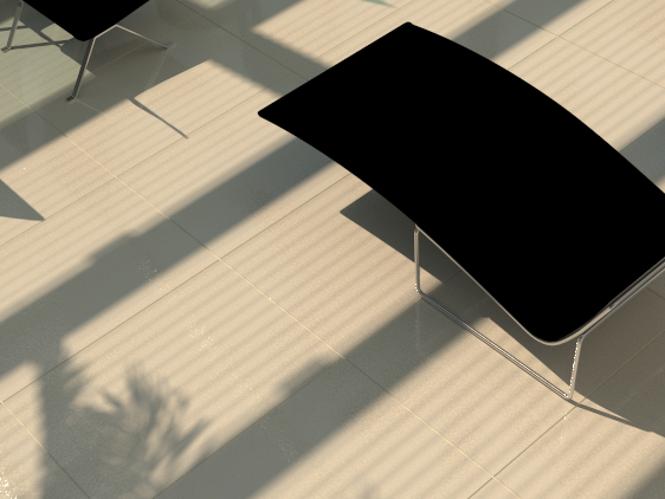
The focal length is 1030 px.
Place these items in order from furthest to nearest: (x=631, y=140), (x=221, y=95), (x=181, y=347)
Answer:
(x=221, y=95)
(x=631, y=140)
(x=181, y=347)

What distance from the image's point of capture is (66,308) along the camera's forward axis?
14.8 ft

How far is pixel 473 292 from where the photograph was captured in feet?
14.3

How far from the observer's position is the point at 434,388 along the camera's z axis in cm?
401

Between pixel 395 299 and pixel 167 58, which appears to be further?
pixel 167 58

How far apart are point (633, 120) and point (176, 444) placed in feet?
8.93

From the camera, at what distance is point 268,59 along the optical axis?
5.71 metres

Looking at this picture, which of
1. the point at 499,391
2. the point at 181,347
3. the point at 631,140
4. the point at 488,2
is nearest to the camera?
the point at 499,391

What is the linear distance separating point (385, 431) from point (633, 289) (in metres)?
1.06

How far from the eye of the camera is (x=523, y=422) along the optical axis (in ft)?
12.7

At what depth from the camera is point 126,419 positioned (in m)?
4.03

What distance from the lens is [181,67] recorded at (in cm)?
572

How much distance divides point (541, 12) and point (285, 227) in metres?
2.06

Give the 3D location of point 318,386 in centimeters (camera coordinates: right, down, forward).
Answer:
(-5, 54, 407)

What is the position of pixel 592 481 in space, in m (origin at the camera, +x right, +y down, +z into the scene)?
(0.94, 0.84, 3.65)

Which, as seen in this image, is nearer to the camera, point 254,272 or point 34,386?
point 34,386

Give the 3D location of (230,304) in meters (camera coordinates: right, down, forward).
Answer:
(-0.44, 0.24, 4.43)

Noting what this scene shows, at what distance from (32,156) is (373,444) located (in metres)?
2.49

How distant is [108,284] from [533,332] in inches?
74.5

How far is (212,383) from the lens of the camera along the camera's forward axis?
13.5ft

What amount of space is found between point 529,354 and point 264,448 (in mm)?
1124

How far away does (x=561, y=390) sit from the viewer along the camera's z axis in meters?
3.93

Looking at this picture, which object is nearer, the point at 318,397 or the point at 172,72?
the point at 318,397
